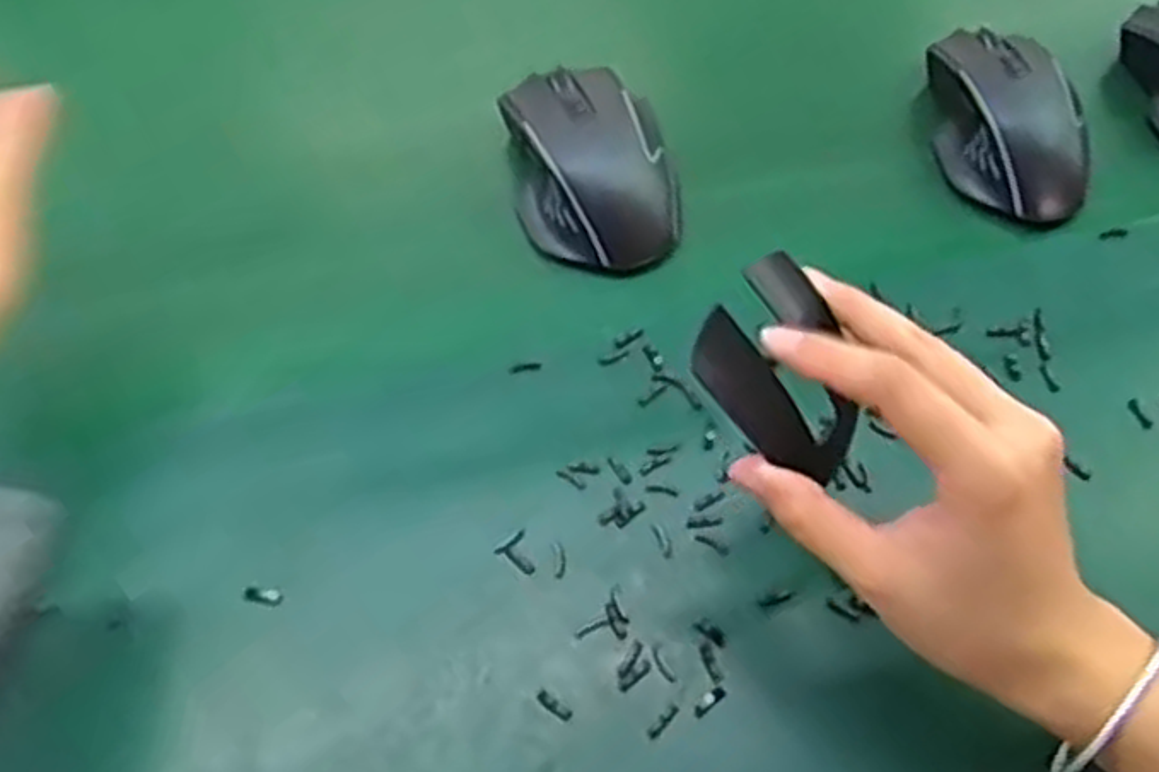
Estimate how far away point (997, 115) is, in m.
0.559
